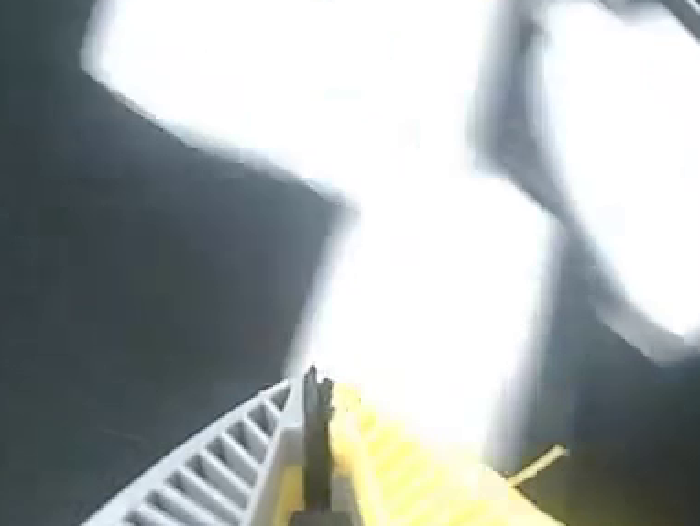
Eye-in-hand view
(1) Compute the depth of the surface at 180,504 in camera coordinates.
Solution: 9.9 cm or so.
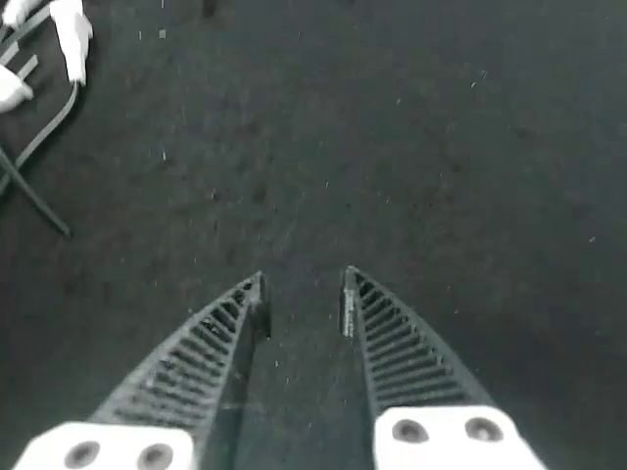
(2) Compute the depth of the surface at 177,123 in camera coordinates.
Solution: 23.0 cm or so.
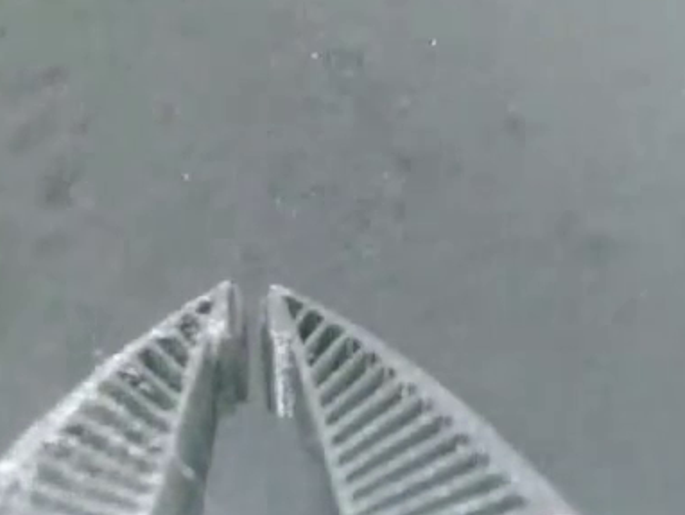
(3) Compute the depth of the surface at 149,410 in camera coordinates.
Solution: 10.4 cm or so.
